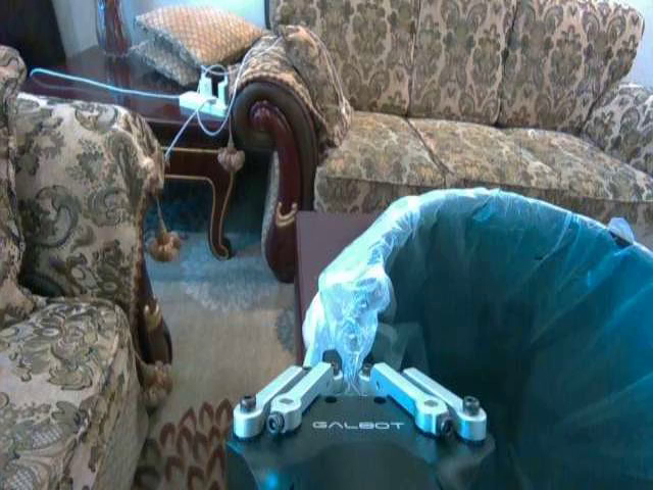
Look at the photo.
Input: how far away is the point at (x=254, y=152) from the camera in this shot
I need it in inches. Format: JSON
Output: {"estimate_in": 52.7}
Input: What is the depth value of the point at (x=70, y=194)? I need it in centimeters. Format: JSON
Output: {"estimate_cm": 69.0}
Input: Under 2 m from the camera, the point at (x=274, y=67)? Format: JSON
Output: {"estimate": true}
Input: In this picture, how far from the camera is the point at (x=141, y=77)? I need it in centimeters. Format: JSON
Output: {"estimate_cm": 150.8}
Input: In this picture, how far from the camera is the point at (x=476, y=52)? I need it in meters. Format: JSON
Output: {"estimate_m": 1.781}
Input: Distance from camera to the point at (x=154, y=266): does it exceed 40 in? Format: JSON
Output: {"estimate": true}
